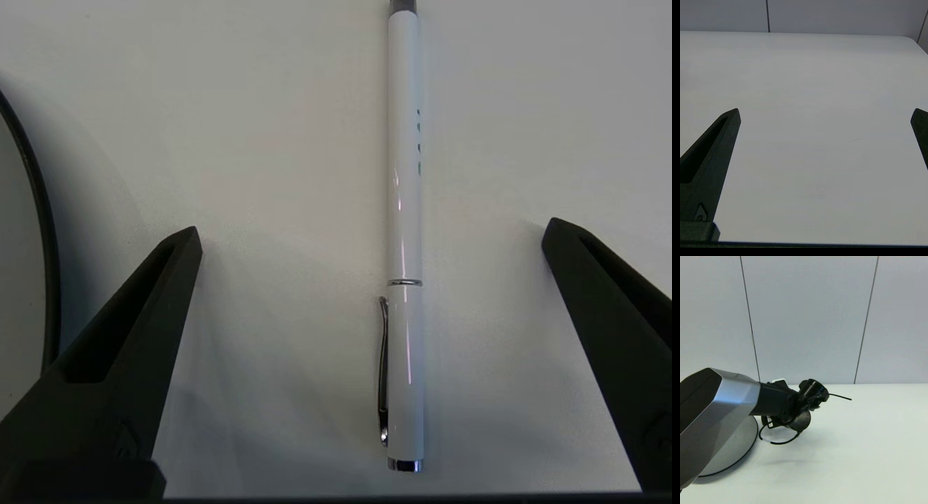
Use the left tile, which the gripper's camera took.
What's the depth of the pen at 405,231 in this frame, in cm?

The pen at 405,231 sits about 12.9 cm away.

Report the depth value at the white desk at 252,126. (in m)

Looks like 0.141 m.

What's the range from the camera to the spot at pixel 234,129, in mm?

Estimated at 142 mm.

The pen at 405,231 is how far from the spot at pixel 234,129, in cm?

~6.2 cm

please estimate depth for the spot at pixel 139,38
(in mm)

The depth is 149 mm.

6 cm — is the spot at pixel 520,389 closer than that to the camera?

no

